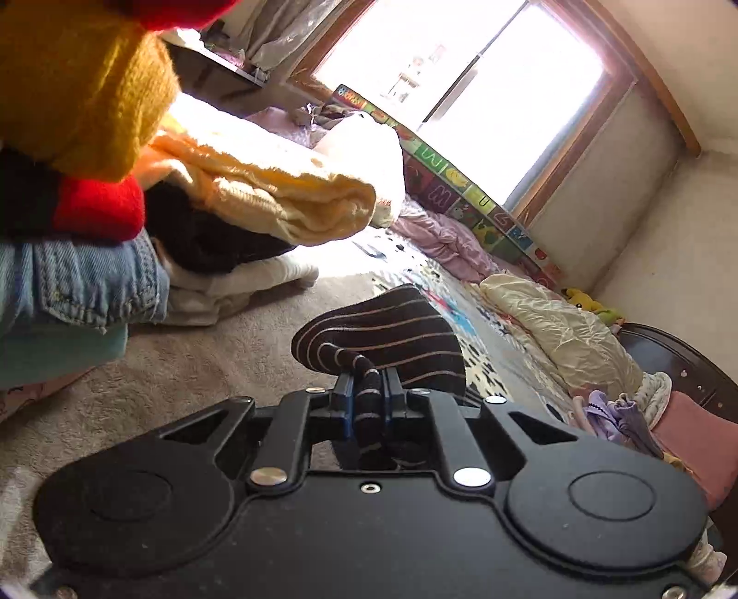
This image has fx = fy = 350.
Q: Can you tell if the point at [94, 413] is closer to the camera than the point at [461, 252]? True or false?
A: True
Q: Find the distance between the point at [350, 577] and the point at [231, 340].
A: About 0.24 m
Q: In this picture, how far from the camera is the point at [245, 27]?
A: About 1.28 m
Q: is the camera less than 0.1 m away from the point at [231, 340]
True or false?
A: False
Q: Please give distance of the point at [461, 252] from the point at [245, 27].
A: About 1.60 m
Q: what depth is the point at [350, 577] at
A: About 0.04 m
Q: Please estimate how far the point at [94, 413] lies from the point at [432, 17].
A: About 2.12 m
